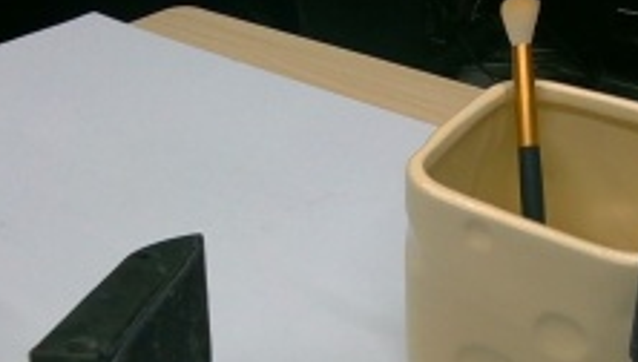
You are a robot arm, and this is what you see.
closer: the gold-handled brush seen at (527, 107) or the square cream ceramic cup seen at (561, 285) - The square cream ceramic cup
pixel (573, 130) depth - 0.218 m
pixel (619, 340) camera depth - 0.155 m
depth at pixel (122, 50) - 0.557 m
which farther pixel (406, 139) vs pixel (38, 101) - Pixel (38, 101)
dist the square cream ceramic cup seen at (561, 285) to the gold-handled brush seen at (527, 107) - 0.078 m
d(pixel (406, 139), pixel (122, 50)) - 0.283 m
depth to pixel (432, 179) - 0.176 m
